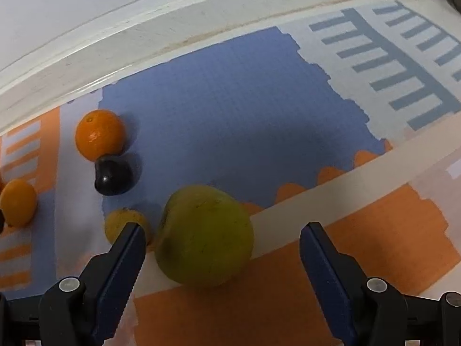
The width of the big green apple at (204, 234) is 1.7 inches.
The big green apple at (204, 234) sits 4.5 inches from the camera.
